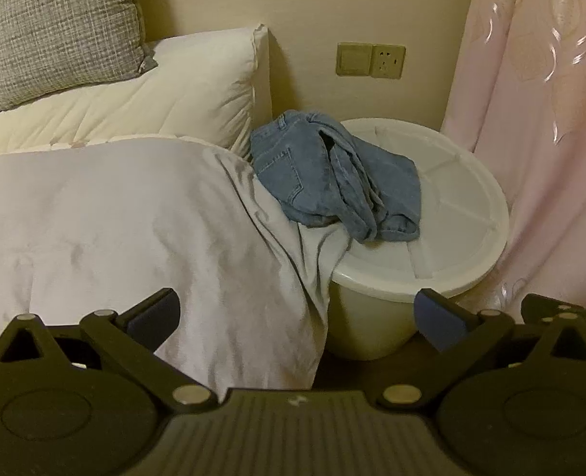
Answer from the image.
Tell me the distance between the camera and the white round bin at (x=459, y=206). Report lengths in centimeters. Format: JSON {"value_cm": 67.7}
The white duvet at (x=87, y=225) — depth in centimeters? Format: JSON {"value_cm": 52.2}
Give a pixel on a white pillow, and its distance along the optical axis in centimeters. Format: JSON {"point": [150, 100], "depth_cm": 61.7}
